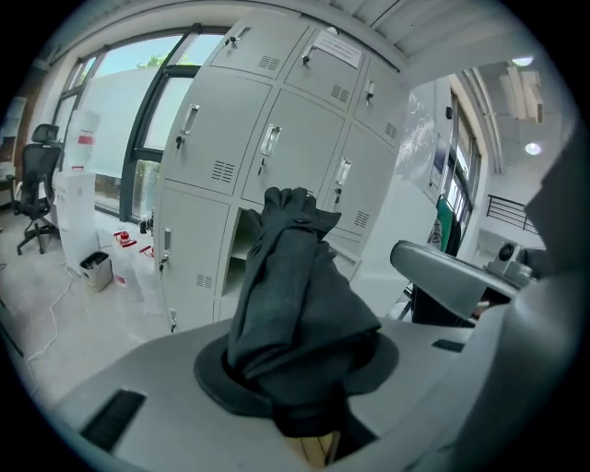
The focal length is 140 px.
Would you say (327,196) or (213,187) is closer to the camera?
(213,187)

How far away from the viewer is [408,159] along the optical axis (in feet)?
1.778

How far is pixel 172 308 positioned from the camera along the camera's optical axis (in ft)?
1.693

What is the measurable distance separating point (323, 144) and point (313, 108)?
0.455 feet

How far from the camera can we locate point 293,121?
0.396 metres

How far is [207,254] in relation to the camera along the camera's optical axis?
0.479 metres

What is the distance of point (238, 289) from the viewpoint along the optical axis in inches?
24.79

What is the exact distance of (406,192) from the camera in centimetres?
52.8

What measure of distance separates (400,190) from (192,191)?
2.711 feet

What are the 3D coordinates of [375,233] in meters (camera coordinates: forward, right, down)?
(0.597, 0.383, -0.002)

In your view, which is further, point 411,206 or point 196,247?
point 411,206

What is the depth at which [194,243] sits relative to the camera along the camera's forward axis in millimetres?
454

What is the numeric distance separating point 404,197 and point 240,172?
696 mm

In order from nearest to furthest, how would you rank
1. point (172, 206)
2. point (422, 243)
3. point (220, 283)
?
point (172, 206), point (220, 283), point (422, 243)

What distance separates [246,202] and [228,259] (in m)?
0.236

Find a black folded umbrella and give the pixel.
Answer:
[296,295]

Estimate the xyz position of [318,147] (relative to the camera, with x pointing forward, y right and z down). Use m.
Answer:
(0.443, 0.087, -0.309)

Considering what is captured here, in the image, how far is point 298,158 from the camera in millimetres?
442
